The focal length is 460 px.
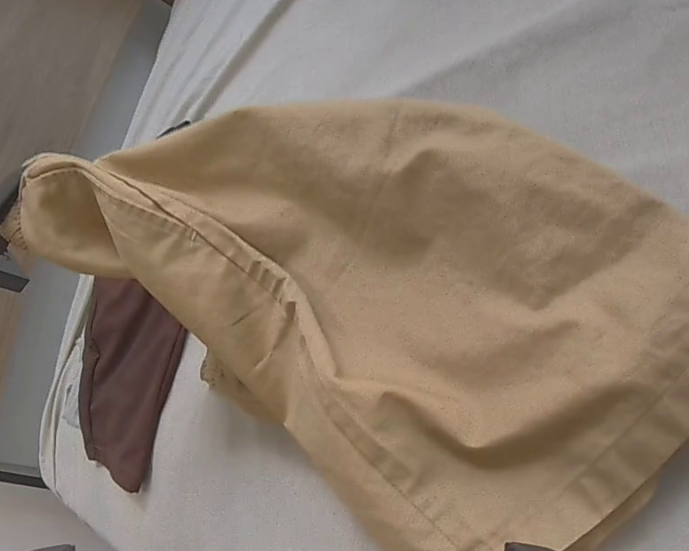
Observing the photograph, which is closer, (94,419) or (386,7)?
(386,7)

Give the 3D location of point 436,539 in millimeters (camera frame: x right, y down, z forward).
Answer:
(44, 117, 188)

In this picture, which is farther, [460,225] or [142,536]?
[142,536]

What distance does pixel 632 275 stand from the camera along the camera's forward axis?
0.615 ft

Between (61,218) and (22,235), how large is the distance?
0.036m

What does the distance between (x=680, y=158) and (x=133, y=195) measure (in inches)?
12.69

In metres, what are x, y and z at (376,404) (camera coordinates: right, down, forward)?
(0.016, 0.060, 0.213)

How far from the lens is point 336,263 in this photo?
28.4cm

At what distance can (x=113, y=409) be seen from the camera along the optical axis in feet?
1.735

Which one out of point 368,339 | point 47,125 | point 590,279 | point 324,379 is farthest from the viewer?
point 47,125

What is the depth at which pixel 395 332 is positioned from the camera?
9.88 inches

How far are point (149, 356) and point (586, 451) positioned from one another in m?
0.476

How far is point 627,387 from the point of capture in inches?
6.76

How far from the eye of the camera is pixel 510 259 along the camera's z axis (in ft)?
0.727

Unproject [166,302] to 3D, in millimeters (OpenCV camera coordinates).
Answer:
(-115, 16, 284)

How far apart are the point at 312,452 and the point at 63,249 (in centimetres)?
22.4

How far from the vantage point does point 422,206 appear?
0.823 feet

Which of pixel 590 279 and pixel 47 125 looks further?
pixel 47 125

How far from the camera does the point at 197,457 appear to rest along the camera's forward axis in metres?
0.407

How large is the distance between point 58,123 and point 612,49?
111.9 centimetres

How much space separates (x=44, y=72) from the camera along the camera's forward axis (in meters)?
0.944

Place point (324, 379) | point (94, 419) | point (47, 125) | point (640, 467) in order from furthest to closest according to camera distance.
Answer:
point (47, 125) → point (94, 419) → point (324, 379) → point (640, 467)

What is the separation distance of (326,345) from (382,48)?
31.6 cm
